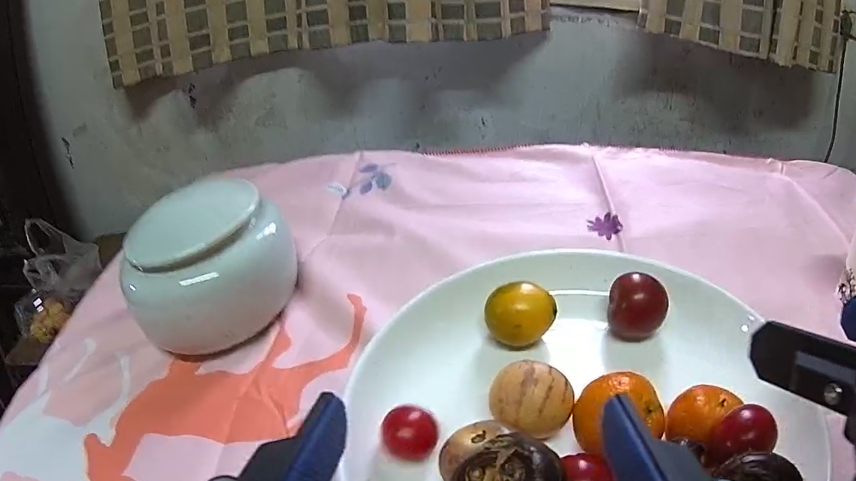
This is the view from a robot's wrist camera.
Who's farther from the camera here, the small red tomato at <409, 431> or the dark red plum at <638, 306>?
The farther one is the dark red plum.
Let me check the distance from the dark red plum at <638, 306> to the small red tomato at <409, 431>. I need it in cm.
Around 15 centimeters, point to point.
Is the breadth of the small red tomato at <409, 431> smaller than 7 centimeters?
yes
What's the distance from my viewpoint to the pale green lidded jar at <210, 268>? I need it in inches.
10 inches, roughly.
